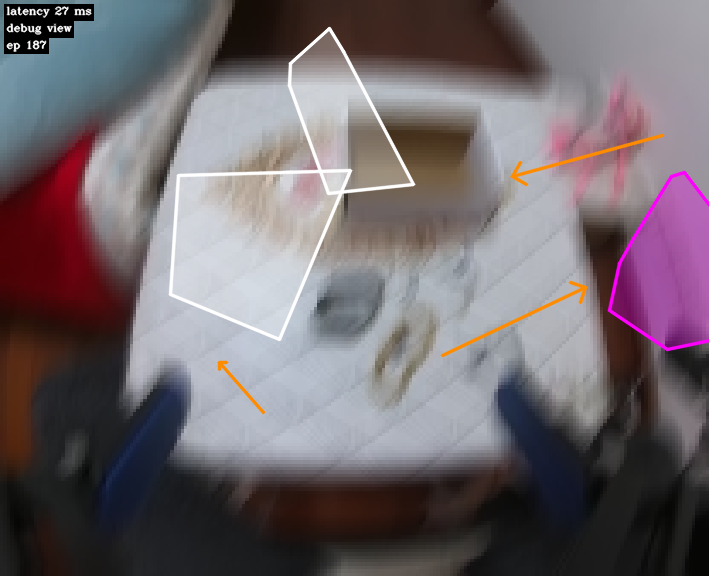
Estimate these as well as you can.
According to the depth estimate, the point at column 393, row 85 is 20.7 inches from the camera.
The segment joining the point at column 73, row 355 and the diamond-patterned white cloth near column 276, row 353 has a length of 30.0 inches.
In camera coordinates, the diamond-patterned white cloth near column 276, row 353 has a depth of 14.9 inches.
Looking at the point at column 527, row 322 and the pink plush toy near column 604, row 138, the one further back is the pink plush toy near column 604, row 138.
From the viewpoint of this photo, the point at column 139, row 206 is 17.3 inches away.
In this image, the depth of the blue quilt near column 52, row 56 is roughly 12.5 inches.
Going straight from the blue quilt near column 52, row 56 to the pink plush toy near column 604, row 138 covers 46.1 inches.
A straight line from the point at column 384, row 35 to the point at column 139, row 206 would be 50.5 inches long.
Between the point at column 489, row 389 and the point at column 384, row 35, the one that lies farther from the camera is the point at column 384, row 35.
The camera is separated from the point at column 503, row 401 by 4.2 inches.
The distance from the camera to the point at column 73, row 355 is 29.9 inches.
